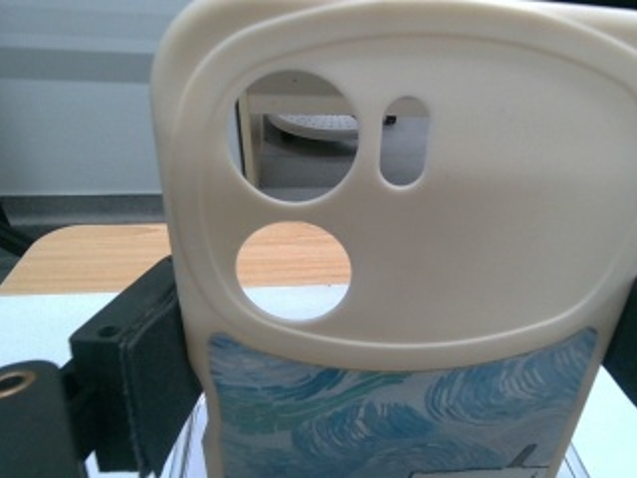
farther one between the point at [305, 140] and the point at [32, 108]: The point at [305, 140].
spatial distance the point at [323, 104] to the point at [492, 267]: 129.5 cm.
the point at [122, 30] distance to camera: 110.7 cm.
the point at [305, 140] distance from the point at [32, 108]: 99.8 cm.
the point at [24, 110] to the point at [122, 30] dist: 34.1 cm.
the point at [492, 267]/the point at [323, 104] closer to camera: The point at [492, 267].
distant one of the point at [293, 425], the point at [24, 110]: The point at [24, 110].
